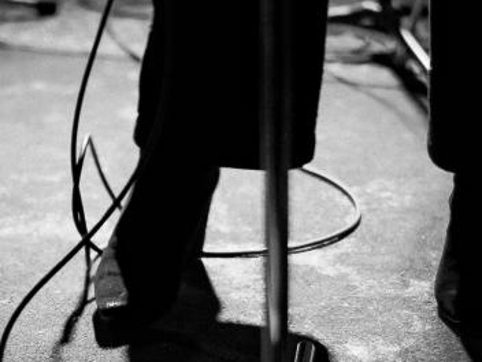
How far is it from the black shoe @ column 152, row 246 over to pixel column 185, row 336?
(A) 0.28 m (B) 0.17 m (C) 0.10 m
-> (C)
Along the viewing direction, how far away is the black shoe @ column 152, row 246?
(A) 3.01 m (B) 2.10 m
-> (B)
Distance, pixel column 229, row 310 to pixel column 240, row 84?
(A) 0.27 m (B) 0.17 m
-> (A)
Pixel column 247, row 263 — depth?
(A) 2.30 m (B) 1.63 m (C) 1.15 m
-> (A)
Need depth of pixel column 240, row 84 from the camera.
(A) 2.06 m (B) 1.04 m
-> (A)
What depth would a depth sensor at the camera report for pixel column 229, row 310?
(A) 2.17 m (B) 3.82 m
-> (A)
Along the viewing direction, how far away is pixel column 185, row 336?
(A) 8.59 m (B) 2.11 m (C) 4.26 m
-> (B)
